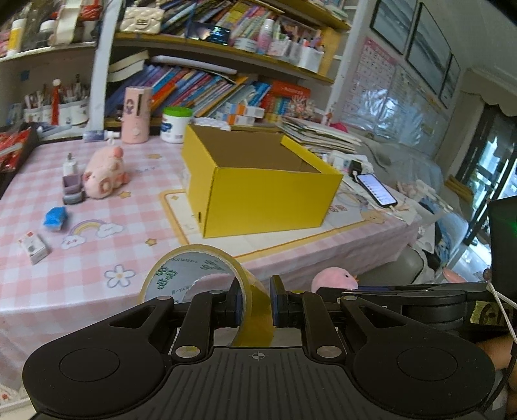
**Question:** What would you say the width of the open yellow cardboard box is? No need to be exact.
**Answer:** ~11 inches

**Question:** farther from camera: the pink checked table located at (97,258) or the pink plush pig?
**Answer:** the pink plush pig

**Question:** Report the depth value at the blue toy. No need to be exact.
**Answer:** ~11 inches

